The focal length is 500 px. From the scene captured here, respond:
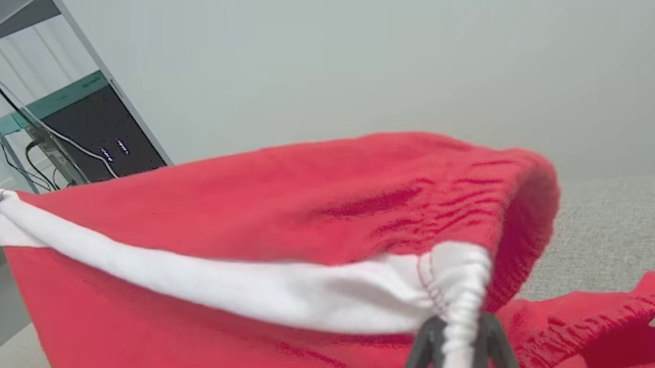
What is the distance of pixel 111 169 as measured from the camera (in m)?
1.64

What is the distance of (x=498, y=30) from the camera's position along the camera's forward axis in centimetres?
57.8

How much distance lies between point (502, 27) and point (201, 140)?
0.61 metres

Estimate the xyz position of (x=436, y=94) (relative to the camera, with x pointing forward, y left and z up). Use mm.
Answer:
(665, -139, 115)

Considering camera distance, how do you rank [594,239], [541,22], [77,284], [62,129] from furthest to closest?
[62,129], [541,22], [594,239], [77,284]

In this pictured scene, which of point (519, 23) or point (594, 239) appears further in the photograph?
point (519, 23)

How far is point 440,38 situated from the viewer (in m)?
0.63

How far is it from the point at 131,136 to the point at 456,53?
1.28 metres

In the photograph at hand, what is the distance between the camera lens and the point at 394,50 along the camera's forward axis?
675 mm

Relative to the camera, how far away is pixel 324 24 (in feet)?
2.36

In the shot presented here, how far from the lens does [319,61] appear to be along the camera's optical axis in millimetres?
756

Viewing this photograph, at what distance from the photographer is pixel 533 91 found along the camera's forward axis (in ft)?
1.91

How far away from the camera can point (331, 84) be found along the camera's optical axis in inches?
30.13

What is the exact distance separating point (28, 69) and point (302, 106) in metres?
1.80

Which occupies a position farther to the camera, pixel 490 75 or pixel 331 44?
pixel 331 44

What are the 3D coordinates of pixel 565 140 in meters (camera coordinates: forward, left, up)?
(0.581, -0.283, 0.058)

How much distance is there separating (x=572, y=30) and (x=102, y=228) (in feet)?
1.65

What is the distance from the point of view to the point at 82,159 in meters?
1.61

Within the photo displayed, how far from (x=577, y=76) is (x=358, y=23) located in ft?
0.93

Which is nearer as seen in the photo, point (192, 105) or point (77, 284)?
point (77, 284)

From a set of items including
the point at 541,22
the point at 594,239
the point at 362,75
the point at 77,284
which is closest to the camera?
the point at 77,284

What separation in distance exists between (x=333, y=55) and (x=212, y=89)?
0.26 meters

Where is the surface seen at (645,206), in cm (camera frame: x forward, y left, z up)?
(26.6, -18.4, -0.9)
